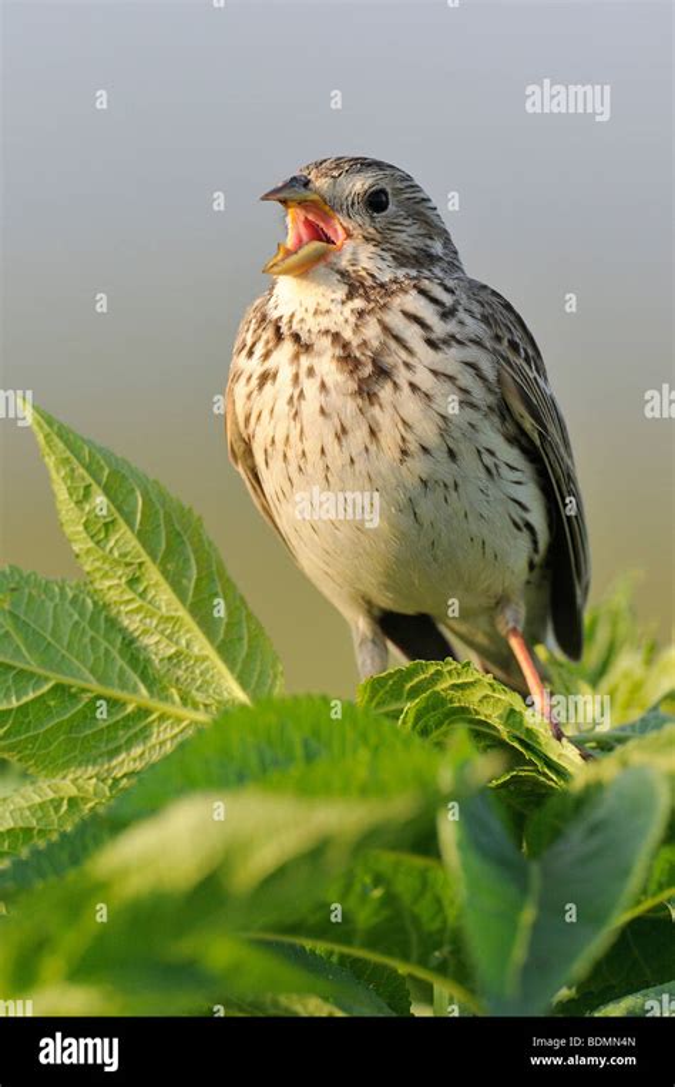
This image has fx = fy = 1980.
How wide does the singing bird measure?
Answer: 69 millimetres
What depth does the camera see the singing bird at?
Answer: 409 millimetres
